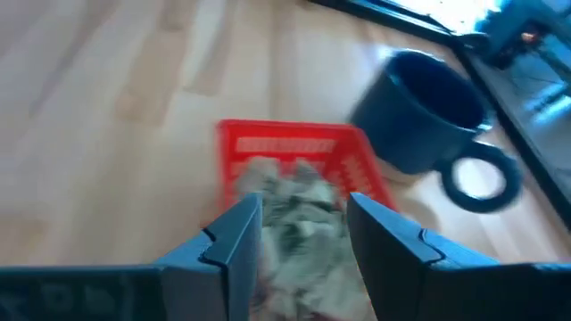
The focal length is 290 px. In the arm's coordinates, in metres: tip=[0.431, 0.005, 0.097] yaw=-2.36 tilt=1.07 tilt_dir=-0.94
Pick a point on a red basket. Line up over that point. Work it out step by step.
Red basket: at (332, 145)
Where the gripper would land: (273, 265)
Gap right in the image ≈ 0.045 m
Gap up in the image ≈ 0.098 m
Image right, in the arm's axes = (cos(yaw), sin(yaw)) = (cos(-2.36), sin(-2.36)) = (-0.710, -0.704)
Image up, in the arm's axes = (-sin(yaw), cos(yaw)) = (0.704, -0.710)
Move = gap right × image right + gap up × image up = 0.045 × (-0.710, -0.704) + 0.098 × (0.704, -0.710) = (0.037, -0.101) m
New position = tip + move = (0.431, 0.005) + (0.037, -0.101) = (0.468, -0.096) m
Distance to move = √(0.037² + (-0.101)²) = 0.108 m
Lined up already (within 0.02 m)? 0.108 ≥ 0.02, so no
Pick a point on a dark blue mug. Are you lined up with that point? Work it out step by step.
Dark blue mug: at (421, 114)
Where the gripper would land: (273, 265)
Gap right in the image ≈ 0.108 m
Gap up in the image ≈ 0.115 m
Image right, in the arm's axes = (cos(yaw), sin(yaw)) = (cos(-2.36), sin(-2.36)) = (-0.710, -0.704)
Image up, in the arm's axes = (-sin(yaw), cos(yaw)) = (0.704, -0.710)
Move = gap right × image right + gap up × image up = 0.108 × (-0.710, -0.704) + 0.115 × (0.704, -0.710) = (0.004, -0.158) m
New position = tip + move = (0.431, 0.005) + (0.004, -0.158) = (0.435, -0.153) m
Distance to move = √(0.004² + (-0.158)²) = 0.158 m
Lined up (within 0.02 m)? 0.158 ≥ 0.02, so no
